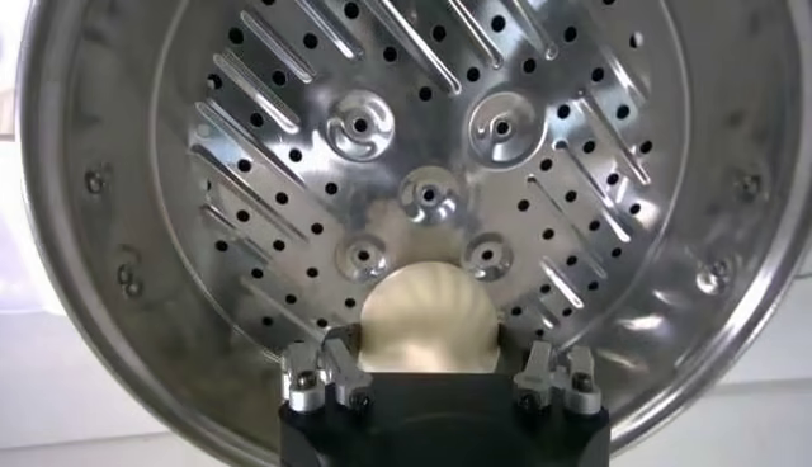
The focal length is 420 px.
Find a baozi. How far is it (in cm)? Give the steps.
Location: (429, 315)
Edges: (360, 317), (497, 317)
Span in pixels = 497 − 360 = 137 px
Physical span ≈ 7.8 cm
Depth = focal length × physical span ÷ span in pixels = 420 × 7.8 ÷ 137 = 23.9 cm
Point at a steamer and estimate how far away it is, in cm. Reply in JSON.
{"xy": [102, 190], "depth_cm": 17.2}
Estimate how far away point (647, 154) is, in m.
0.222
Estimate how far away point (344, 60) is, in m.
0.196
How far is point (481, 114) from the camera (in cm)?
21.1
